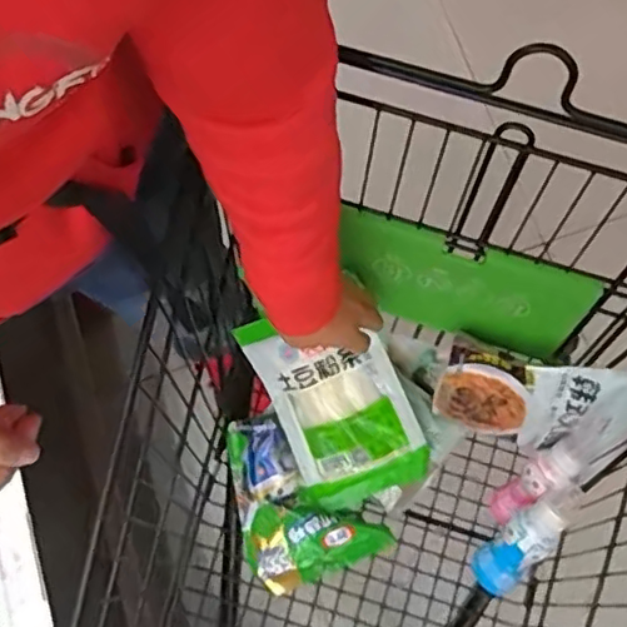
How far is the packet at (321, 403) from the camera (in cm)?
83.0
